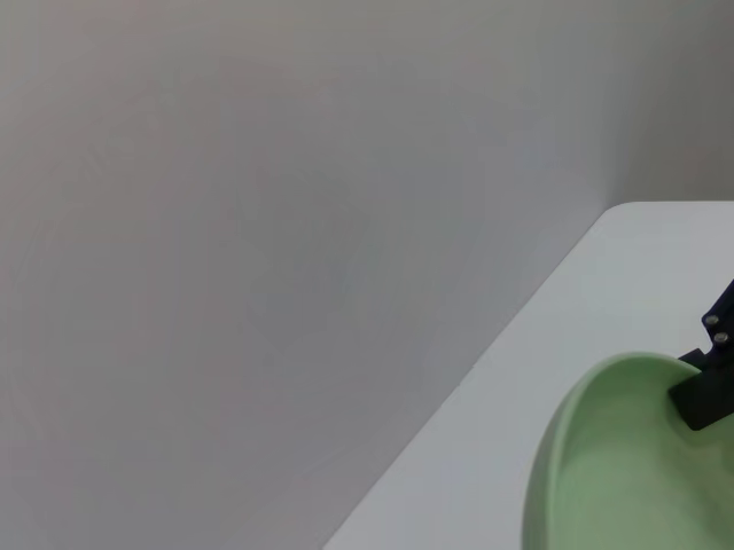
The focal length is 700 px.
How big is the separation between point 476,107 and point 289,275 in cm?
24.7

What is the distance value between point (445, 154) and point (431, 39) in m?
0.10

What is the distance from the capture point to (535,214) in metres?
0.73

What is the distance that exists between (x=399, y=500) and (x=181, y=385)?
0.23m

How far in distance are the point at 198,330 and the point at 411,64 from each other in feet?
0.87

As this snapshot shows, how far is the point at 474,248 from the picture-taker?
66.1cm

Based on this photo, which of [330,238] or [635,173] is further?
[635,173]

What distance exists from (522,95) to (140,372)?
0.44 m

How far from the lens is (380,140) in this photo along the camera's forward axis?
1.772ft

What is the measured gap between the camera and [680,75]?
36.22 inches

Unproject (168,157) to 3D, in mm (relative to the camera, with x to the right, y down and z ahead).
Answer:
(-113, -71, 414)

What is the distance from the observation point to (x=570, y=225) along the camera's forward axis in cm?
79.4

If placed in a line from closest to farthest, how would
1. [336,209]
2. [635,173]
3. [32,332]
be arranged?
[32,332] → [336,209] → [635,173]

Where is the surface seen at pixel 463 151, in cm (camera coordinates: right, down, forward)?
(9.3, -11.2, 62.0)

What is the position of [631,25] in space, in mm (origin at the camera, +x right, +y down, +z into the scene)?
(306, -285, 796)

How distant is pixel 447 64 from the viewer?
1.904 ft

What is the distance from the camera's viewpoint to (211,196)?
44.0 cm

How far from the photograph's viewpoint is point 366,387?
0.58m

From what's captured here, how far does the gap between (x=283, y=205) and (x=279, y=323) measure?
8.5 cm

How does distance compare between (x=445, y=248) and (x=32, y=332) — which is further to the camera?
(x=445, y=248)

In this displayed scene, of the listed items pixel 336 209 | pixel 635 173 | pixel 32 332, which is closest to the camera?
pixel 32 332

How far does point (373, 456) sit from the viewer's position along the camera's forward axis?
60.6cm

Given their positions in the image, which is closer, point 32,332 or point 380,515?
point 32,332
